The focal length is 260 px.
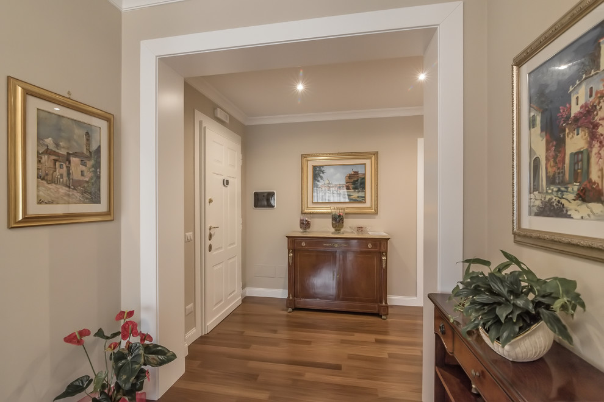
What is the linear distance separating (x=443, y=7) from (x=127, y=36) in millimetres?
2021

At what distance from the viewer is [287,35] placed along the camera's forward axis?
1.58 metres

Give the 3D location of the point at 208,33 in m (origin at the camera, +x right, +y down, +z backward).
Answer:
(-0.60, -1.08, -1.68)

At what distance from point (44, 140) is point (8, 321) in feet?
2.85

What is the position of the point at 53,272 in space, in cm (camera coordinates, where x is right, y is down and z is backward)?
(-130, 38, -137)

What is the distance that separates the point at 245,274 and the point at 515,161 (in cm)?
353

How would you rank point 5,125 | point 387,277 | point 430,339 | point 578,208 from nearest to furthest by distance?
point 578,208, point 5,125, point 430,339, point 387,277

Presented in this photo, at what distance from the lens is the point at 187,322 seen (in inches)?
99.6

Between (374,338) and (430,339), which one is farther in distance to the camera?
(374,338)

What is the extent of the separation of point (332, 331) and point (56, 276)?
2.40 m

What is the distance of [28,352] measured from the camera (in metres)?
1.26

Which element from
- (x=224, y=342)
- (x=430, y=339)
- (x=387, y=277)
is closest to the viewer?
(x=430, y=339)

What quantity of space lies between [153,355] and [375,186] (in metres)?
3.00

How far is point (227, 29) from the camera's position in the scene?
5.46 feet

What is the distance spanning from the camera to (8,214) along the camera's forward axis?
1.19 m

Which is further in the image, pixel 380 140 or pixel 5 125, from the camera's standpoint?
pixel 380 140

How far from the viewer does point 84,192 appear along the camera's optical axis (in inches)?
60.7

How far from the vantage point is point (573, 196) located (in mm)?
870

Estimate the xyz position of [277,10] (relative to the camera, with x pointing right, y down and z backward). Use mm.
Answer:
(-152, -1175, -1610)

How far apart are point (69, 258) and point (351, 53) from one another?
2.06 metres

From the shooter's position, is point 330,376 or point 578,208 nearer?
point 578,208

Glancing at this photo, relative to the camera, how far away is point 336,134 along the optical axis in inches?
146

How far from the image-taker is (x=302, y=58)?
1.76 metres
